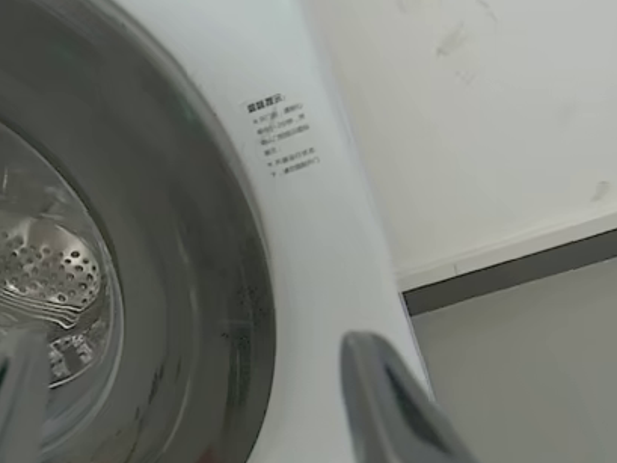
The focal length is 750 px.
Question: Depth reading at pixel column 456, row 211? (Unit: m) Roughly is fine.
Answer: 1.11 m

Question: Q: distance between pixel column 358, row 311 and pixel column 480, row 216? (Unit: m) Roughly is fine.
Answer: 0.67 m

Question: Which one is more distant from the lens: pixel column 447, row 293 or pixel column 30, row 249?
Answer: pixel column 447, row 293

